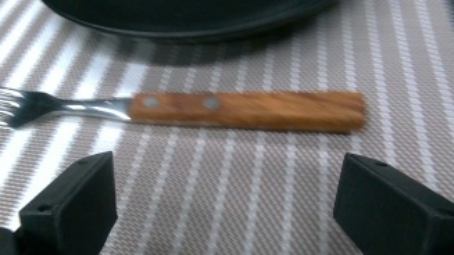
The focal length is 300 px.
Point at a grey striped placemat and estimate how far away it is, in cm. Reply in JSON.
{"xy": [229, 251], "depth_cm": 10.8}
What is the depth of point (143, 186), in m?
0.125
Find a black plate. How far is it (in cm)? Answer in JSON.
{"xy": [177, 15], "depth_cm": 16.8}
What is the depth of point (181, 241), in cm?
11.2
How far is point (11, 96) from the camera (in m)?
0.160
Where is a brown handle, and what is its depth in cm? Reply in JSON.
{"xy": [329, 112], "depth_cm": 12.0}
